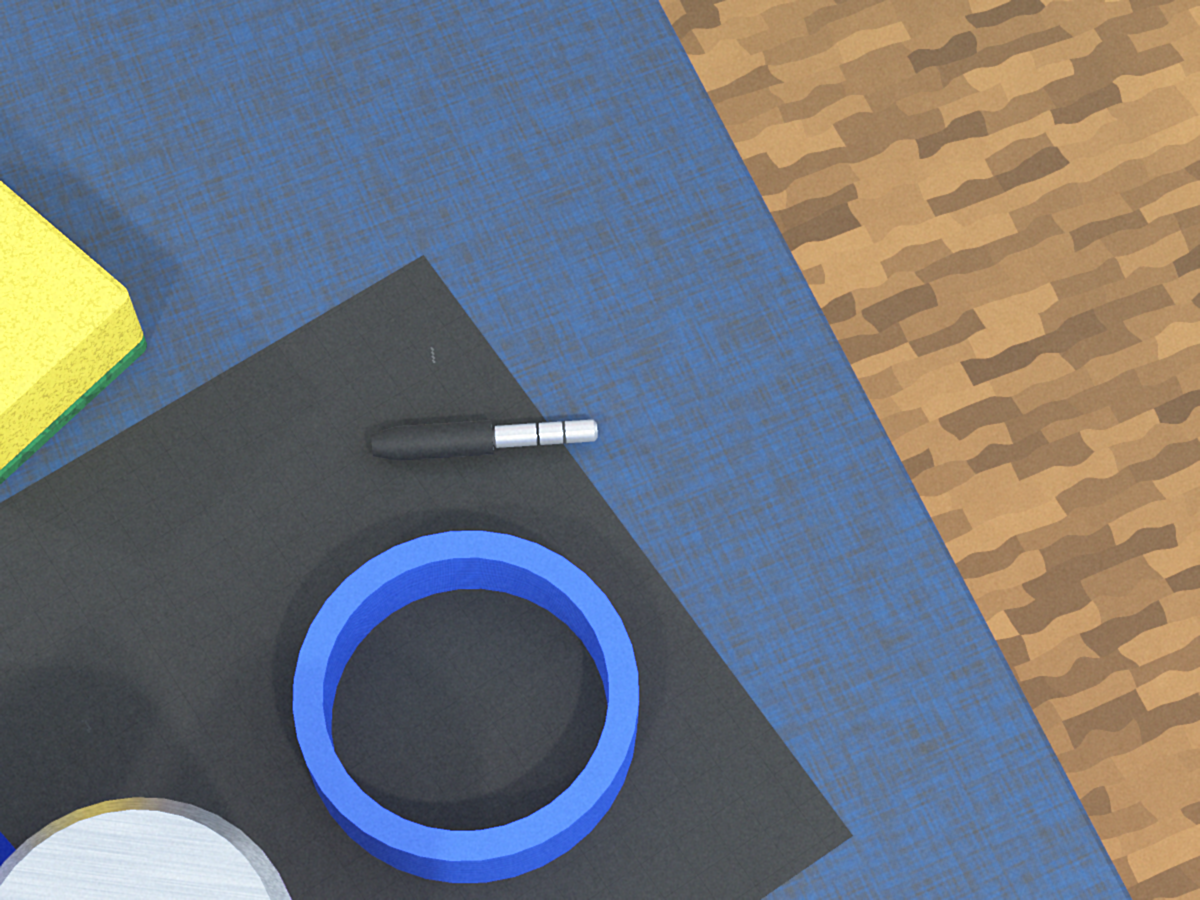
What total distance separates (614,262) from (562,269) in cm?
1.6

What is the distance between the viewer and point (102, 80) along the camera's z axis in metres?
0.734

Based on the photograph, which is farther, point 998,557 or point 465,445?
point 998,557

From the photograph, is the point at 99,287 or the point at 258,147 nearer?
the point at 99,287

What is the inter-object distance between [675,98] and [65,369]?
0.205m

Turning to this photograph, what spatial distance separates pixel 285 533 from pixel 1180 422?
91.3 centimetres

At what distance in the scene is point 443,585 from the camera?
26.06 inches

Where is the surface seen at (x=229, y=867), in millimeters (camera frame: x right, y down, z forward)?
(-81, 92, 523)

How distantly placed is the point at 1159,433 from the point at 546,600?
885 mm

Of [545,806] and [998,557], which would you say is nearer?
[545,806]

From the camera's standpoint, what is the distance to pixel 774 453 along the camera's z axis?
2.246 ft

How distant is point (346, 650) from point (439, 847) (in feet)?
0.221

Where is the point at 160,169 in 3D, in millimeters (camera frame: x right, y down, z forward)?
(-133, -85, 721)

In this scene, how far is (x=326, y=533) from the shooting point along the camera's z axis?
673mm

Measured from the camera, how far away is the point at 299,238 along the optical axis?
2.336 feet

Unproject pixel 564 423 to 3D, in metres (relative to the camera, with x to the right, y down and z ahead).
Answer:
(-0.010, -0.008, 0.679)

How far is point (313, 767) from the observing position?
0.621m

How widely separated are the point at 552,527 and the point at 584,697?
0.051 m

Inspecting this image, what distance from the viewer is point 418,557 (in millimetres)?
645

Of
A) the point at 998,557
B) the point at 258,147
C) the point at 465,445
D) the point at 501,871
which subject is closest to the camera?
the point at 501,871

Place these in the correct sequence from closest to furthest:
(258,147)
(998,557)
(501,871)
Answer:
(501,871)
(258,147)
(998,557)

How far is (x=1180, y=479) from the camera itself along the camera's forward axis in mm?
1452

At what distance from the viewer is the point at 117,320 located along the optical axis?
0.670 meters
